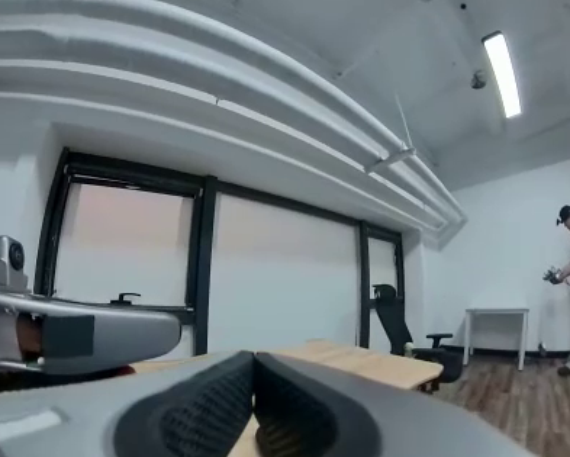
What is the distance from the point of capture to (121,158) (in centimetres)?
108.9

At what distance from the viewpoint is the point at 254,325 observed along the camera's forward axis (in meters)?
1.49

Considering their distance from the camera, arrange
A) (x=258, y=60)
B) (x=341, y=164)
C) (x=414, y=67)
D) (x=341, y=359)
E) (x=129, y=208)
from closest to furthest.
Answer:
(x=258, y=60) → (x=341, y=359) → (x=129, y=208) → (x=341, y=164) → (x=414, y=67)

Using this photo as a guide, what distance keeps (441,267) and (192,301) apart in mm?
3751

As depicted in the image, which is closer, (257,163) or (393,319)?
(257,163)

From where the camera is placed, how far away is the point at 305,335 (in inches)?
69.37

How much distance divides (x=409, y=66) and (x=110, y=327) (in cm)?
311.4

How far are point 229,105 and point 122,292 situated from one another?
123.9 cm

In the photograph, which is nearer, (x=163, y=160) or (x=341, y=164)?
(x=163, y=160)

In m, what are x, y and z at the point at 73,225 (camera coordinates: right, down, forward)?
(-1.187, -0.039, 0.914)

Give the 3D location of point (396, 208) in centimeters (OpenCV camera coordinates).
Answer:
(132.2, -24.9, 251.1)

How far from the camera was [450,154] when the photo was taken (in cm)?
342.7

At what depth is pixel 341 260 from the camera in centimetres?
221.7

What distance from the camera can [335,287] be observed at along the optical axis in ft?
6.88

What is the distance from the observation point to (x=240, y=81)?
3.133 feet

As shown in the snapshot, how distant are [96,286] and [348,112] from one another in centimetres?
172.3

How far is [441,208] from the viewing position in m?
2.65

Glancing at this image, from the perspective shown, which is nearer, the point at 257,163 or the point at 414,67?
the point at 257,163

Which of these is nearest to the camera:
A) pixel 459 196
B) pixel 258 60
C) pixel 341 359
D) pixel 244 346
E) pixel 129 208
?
pixel 258 60

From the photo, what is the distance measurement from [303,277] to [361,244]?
90.1 cm

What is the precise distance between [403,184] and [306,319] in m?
1.57

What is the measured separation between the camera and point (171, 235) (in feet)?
4.15

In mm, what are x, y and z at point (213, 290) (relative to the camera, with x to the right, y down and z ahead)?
(-463, 410, 1355)
